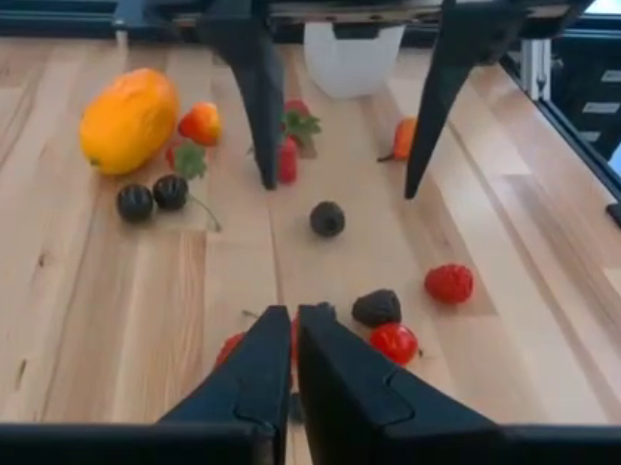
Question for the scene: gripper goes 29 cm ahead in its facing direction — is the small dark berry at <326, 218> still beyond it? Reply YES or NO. NO
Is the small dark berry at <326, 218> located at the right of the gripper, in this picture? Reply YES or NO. YES
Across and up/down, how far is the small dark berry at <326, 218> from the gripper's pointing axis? right: 3.6 cm / down: 3.7 cm
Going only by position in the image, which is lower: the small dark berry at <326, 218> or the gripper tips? the gripper tips
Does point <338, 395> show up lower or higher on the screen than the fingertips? lower
